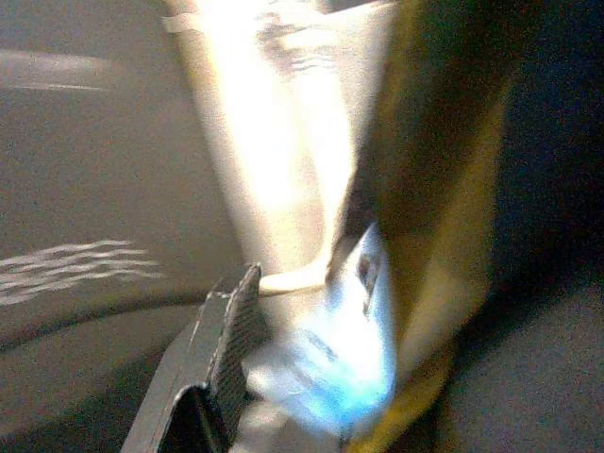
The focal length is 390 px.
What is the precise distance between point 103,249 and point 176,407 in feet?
0.58

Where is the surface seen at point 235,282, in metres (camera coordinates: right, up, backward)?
(-0.018, -0.014, -0.095)

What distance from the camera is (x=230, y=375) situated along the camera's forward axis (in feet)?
0.26

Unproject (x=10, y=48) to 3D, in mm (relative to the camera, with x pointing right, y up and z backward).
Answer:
(-138, 83, -177)

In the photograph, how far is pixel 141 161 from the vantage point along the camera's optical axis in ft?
0.75

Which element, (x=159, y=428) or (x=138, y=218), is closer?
(x=159, y=428)

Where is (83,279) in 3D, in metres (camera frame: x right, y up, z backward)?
(-0.125, -0.030, -0.213)

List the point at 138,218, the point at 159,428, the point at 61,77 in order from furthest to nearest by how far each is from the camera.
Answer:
the point at 138,218
the point at 61,77
the point at 159,428

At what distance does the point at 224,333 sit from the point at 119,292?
177 millimetres

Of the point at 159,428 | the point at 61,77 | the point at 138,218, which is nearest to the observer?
the point at 159,428

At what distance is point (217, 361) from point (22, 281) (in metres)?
0.17

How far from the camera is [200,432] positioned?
0.232ft

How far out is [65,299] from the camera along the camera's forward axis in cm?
20.7

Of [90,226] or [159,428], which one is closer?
[159,428]

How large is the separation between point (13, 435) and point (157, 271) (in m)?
0.11

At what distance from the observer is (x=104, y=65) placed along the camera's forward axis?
0.21 metres

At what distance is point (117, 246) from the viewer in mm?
224

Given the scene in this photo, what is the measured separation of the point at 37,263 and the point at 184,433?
17.4 cm

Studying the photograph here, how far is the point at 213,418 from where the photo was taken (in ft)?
0.23

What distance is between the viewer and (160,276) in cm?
24.5

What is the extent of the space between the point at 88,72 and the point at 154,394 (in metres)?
0.20

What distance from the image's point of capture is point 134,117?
0.22m
